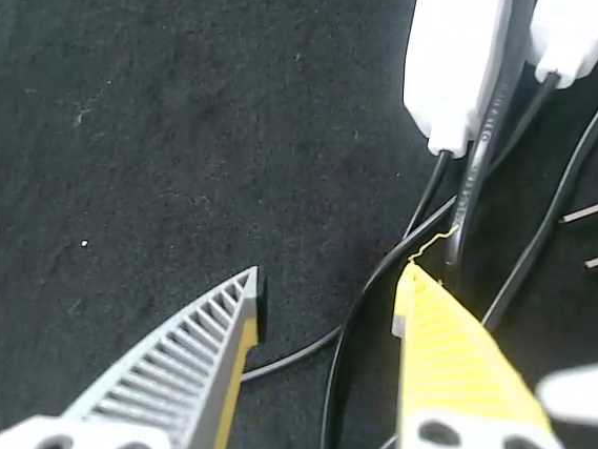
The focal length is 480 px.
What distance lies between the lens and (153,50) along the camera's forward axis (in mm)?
183

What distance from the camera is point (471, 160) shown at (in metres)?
0.126

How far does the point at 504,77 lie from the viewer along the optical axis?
0.126 m

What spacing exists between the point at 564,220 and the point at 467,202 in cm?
3.1

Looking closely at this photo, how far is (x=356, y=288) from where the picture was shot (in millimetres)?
148

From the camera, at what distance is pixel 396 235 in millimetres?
147

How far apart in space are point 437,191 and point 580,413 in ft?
0.227

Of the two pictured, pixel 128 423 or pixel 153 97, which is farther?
pixel 153 97

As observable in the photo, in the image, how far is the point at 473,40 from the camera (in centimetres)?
12.2

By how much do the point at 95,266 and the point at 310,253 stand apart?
0.083 meters

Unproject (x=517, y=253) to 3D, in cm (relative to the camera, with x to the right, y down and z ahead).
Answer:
(6.1, 0.8, 13.7)

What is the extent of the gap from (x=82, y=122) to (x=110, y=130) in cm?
1.5

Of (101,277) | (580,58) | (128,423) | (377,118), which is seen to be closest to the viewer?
(128,423)

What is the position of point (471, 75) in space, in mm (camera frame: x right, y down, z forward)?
(44, -38, 122)

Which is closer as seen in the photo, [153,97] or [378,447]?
[378,447]

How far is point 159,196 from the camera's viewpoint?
0.173 metres

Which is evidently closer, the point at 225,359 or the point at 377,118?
the point at 225,359

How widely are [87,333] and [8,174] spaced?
78 mm

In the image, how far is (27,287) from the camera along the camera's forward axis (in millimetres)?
184

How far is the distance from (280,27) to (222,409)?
13.0 cm

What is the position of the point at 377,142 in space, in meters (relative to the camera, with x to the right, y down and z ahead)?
(0.025, -0.026, 0.153)

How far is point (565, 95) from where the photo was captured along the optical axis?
139 millimetres

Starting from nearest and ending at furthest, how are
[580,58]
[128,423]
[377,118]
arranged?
[128,423] < [580,58] < [377,118]
